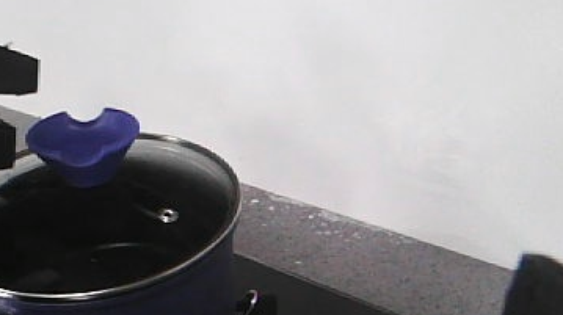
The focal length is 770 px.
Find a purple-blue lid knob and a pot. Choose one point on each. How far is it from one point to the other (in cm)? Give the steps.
Purple-blue lid knob: pixel (85, 149), depth ~ 40.5 cm
Pot: pixel (96, 309), depth ~ 36.3 cm
Offset in the image plane ~ 7.4 cm
Depth offset = 40.5 - 36.3 = 4.2 cm
Total distance = sqrt(offset in the image plane**2 + depth offset**2) = sqrt(7.4**2 + 4.2**2) = 8.5 cm
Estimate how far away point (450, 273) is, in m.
0.587
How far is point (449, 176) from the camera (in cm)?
58.9
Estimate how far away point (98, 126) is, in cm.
42.1
